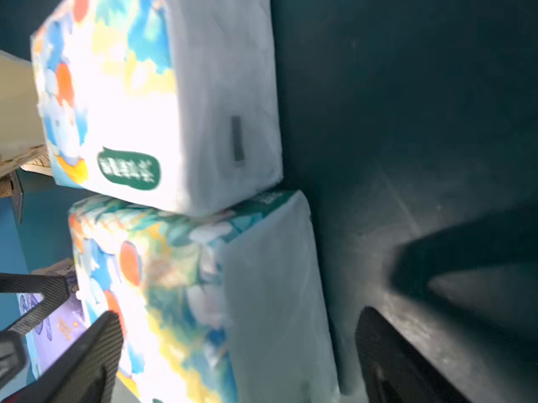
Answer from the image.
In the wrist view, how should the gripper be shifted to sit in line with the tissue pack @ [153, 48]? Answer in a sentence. In the wrist camera view, aligning the jaws with the tissue pack @ [153, 48] takes a move of 2 centimeters left and 8 centimeters up.
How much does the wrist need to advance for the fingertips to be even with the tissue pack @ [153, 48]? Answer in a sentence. Measured along the approach axis, the fingertips are short of the tissue pack @ [153, 48] by 3 centimeters.
